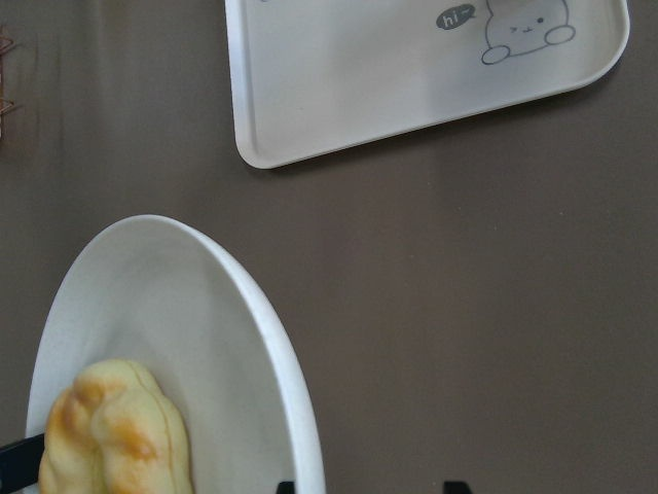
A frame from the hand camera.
point (x=124, y=171)-point (x=238, y=461) closer to camera: point (x=238, y=461)
closer one (point (x=304, y=30), point (x=532, y=425)): point (x=532, y=425)
point (x=238, y=461) distance from point (x=124, y=171) (cm): 43.7
point (x=422, y=60) observed depth (cm): 36.0
